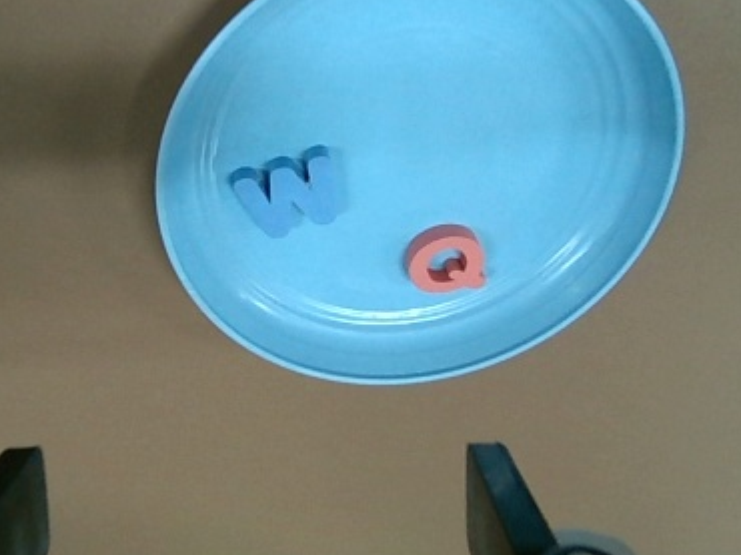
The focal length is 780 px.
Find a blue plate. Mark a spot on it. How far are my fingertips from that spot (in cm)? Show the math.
Where the fingertips would meet: at (257, 461), depth ≈ 16.4 cm
Blue plate: at (545, 57), depth ≈ 28.7 cm
Ahead = object depth - fingertip depth = 28.7 - 16.4 = 12.3 cm
Right of the fingertips ≈ 9.9 cm
Down from the fingertips ≈ -10.5 cm
Total distance = √(ahead² + right² + down²) = √(12.3² + 9.9² + (-10.5)²) = 19.0 cm
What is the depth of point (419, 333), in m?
0.344
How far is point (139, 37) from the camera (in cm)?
27.0
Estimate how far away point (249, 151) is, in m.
0.295
